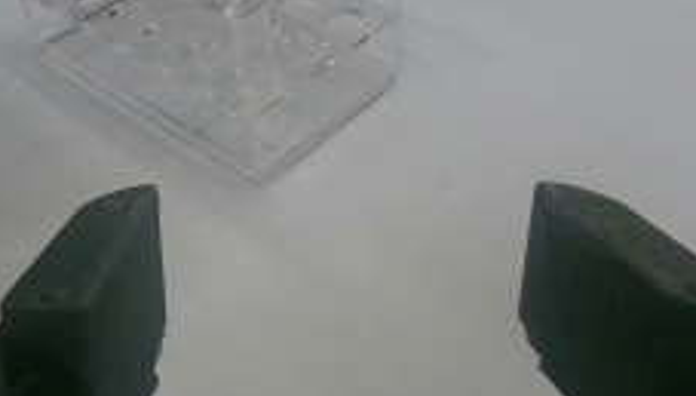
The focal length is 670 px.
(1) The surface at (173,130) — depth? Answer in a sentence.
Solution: In camera coordinates, the surface at (173,130) has a depth of 10.6 in.
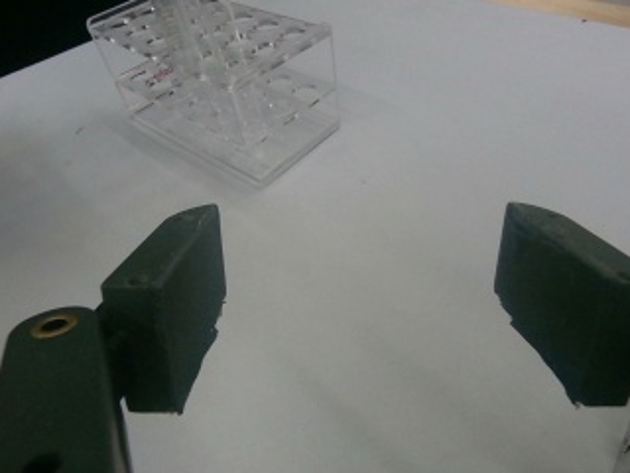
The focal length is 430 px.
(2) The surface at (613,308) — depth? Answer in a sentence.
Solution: In camera coordinates, the surface at (613,308) has a depth of 2.6 in.
